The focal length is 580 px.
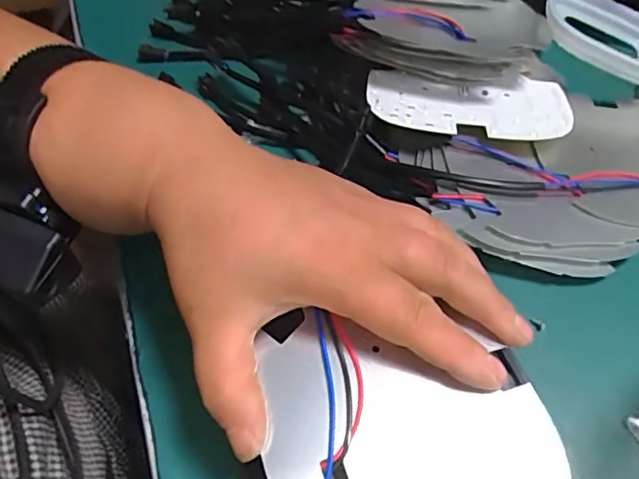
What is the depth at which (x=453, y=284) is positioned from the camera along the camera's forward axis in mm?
235

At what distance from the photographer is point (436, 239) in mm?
242

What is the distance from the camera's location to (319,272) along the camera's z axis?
0.721 feet

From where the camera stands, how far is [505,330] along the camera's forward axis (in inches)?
9.53

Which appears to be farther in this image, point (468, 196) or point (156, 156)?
point (468, 196)

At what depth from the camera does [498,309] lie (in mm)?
237

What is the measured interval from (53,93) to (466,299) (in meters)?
0.201

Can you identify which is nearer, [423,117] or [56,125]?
[56,125]

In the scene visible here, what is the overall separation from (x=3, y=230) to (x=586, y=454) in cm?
28.7

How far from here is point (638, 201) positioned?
0.325 metres

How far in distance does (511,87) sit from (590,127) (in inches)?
2.55

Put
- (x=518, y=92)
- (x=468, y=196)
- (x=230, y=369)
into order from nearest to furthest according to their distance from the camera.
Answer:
(x=230, y=369)
(x=468, y=196)
(x=518, y=92)

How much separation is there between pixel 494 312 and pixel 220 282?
111mm

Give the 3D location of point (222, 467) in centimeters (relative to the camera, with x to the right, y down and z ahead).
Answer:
(-4.4, 10.4, 26.5)

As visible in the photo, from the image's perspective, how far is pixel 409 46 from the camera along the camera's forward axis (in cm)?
36.7

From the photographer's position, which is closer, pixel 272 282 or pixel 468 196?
pixel 272 282

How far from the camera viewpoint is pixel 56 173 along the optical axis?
253mm

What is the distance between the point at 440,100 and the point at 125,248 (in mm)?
208

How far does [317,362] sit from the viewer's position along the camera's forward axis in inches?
10.58

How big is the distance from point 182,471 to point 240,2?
1.112 ft

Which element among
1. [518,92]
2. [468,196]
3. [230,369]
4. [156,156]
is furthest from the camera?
[518,92]

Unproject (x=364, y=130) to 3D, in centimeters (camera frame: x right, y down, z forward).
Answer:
(2.7, -6.6, 34.8)

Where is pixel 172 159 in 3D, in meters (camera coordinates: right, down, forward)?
(-0.061, -0.033, 0.241)
